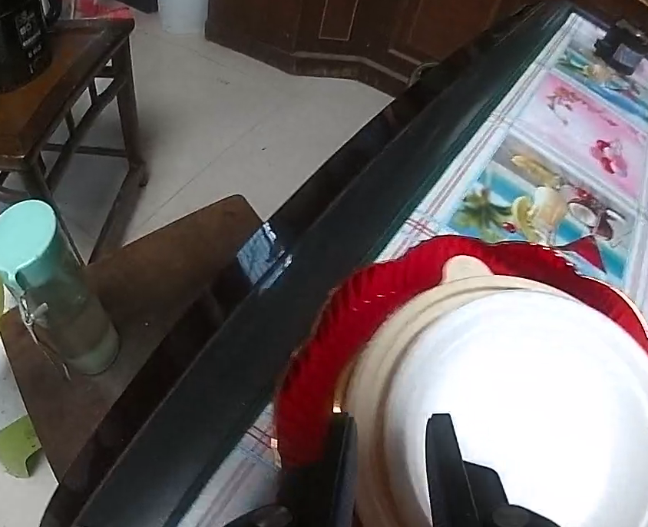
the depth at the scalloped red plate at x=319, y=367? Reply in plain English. The distance between the lens and the scalloped red plate at x=319, y=367 is 166mm.
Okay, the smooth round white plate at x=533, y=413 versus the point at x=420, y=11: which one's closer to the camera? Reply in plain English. Between the smooth round white plate at x=533, y=413 and the point at x=420, y=11, the lens is nearest to the smooth round white plate at x=533, y=413.
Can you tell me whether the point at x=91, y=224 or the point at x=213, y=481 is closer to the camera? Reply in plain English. Of the point at x=91, y=224 and the point at x=213, y=481, the shallower in depth is the point at x=213, y=481.
